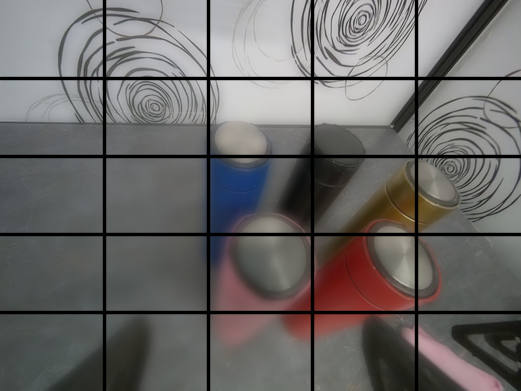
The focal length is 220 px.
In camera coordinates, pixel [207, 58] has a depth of 47.7 cm.
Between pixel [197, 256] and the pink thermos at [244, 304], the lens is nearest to the pink thermos at [244, 304].
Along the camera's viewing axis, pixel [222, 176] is 19.6 cm out.
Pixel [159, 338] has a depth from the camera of 28.4 cm.
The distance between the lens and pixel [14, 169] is 37.3 cm.
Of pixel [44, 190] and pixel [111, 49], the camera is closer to pixel [44, 190].
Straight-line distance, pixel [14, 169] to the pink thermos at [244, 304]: 48.8 cm.
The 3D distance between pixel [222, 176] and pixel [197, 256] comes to 20.7 cm.
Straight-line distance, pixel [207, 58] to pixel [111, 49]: 18.3 cm.
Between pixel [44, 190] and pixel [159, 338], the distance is 30.6 cm.
